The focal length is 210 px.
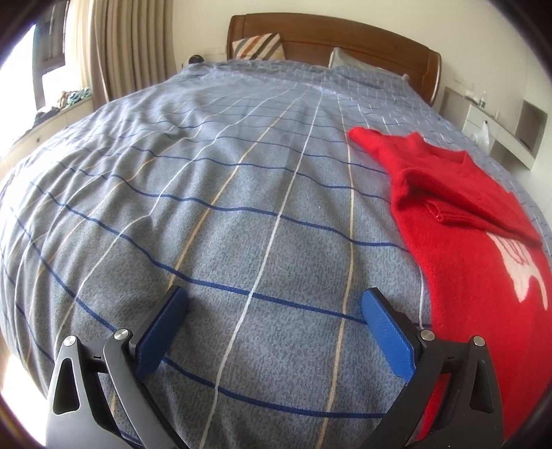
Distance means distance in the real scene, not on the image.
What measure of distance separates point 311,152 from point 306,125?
0.091 meters

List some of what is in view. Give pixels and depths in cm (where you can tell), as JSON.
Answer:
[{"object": "red knitted sweater", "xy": [462, 248]}, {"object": "blue-grey checked bedspread", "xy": [241, 193], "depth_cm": 14.6}]

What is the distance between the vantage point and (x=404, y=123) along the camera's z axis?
390mm

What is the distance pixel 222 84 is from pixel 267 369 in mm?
728

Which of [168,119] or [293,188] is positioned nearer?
[293,188]

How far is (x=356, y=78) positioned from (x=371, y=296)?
1427mm

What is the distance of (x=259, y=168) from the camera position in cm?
17.0

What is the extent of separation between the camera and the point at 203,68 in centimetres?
82.3

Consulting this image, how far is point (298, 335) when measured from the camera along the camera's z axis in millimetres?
84

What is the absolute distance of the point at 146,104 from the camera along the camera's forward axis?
369 mm

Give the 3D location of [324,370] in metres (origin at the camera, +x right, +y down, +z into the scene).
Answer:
(0.021, 0.059, 0.073)

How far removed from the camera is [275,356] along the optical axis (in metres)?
0.077

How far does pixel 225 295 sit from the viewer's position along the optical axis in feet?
0.314

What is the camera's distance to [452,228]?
12.7 centimetres

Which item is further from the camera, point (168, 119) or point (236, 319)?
point (168, 119)

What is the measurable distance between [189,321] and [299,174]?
0.133 m

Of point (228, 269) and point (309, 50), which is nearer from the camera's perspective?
point (228, 269)

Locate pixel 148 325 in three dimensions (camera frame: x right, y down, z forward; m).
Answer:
(-0.048, 0.037, 0.066)
